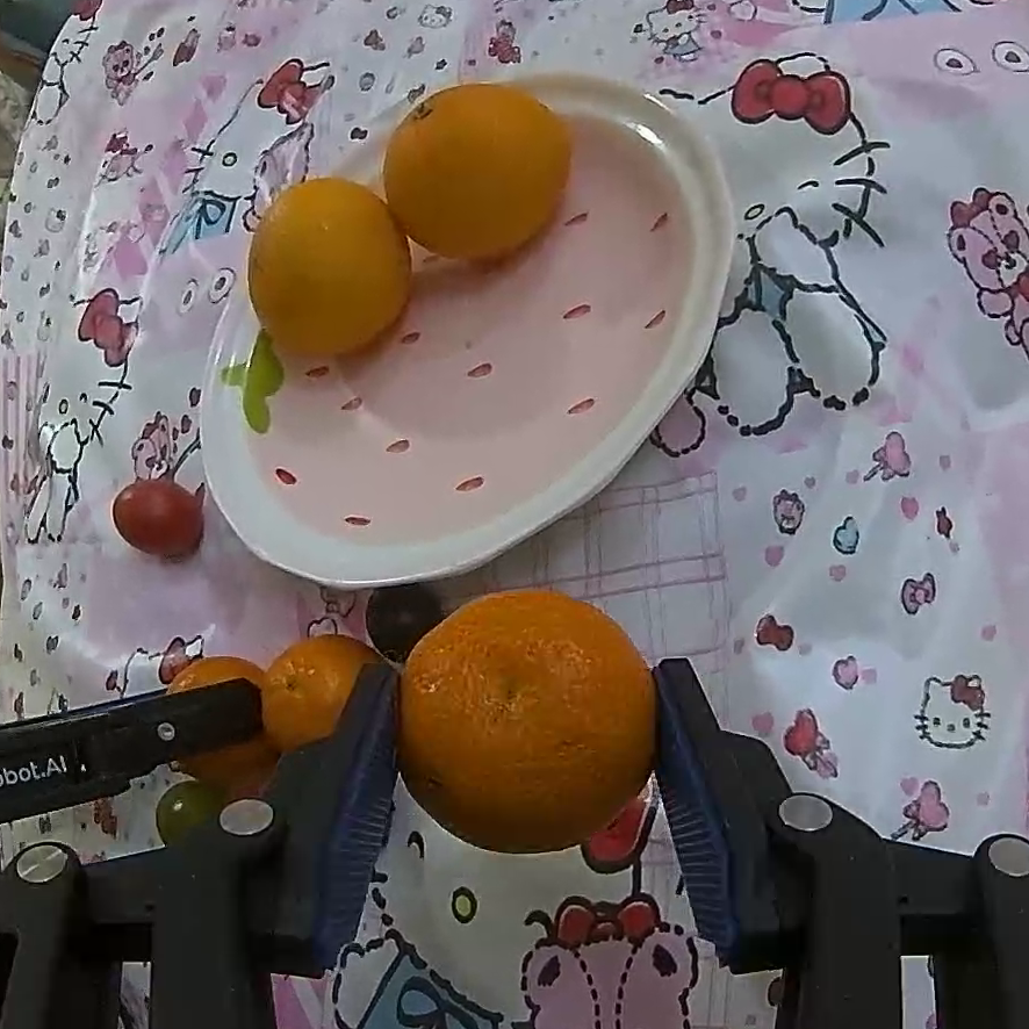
Prompt: To reach the plate at <409, 458>, which is stationary, would the tangerine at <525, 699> move closer to the camera or farther from the camera?
(A) farther (B) closer
Response: (A)

Prompt: Is a gripper opening of 90 mm too small to fit around the tangerine?
(A) Yes (B) No
Response: (B)

Prompt: quick one: does the plate at <409, 458> move right or left to get to the tomato at <157, 516>?
(A) left (B) right
Response: (A)

